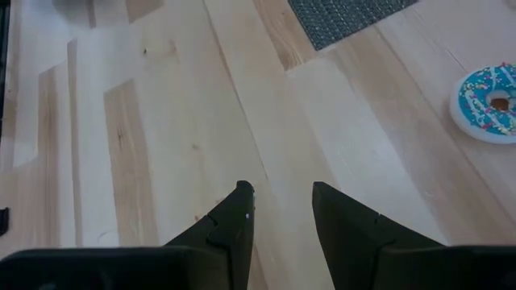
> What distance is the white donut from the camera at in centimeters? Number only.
14.5
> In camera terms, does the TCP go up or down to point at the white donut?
up
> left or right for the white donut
right
